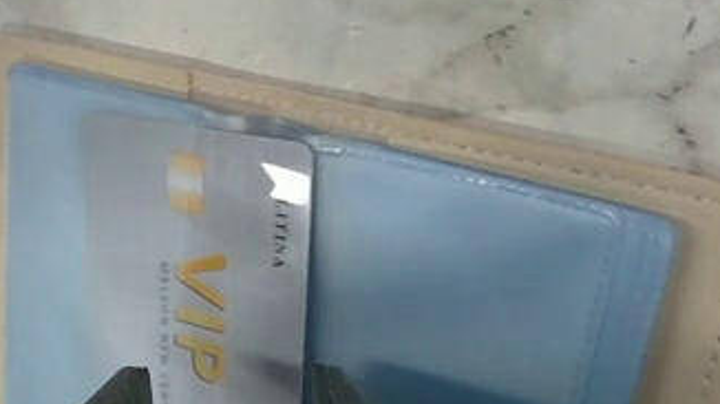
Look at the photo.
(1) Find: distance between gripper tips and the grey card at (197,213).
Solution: About 35 mm.
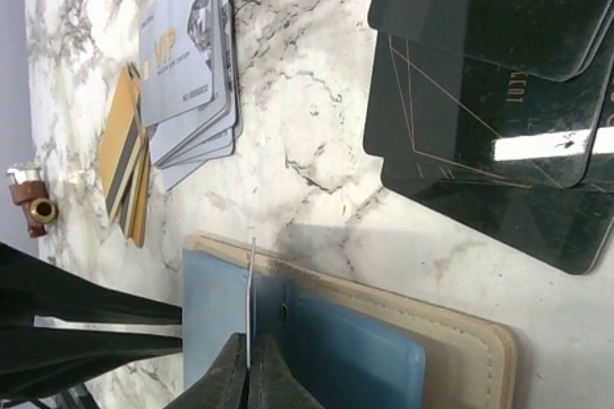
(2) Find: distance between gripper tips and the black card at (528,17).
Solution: About 102 mm.
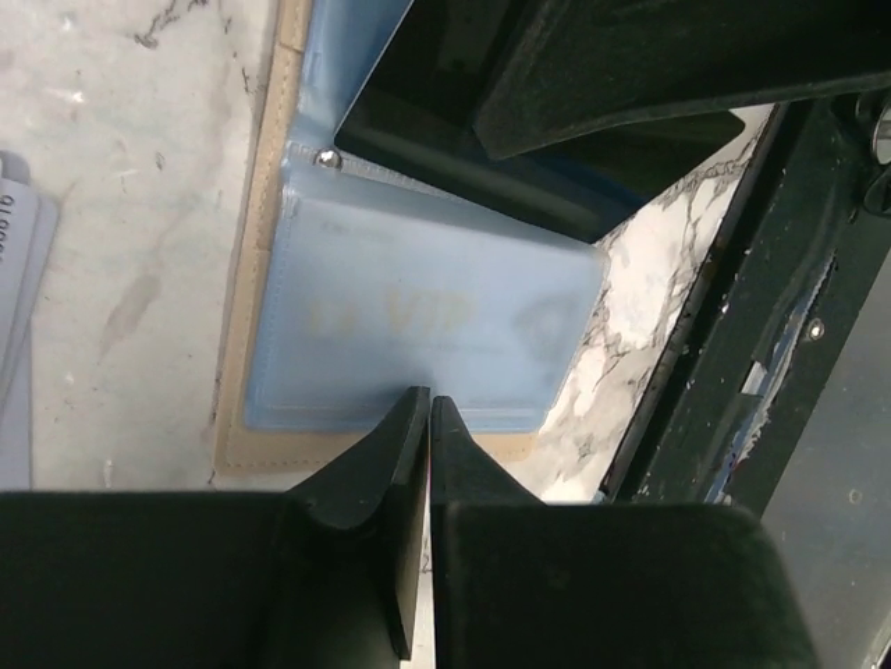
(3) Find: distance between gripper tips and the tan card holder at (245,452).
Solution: About 48 mm.
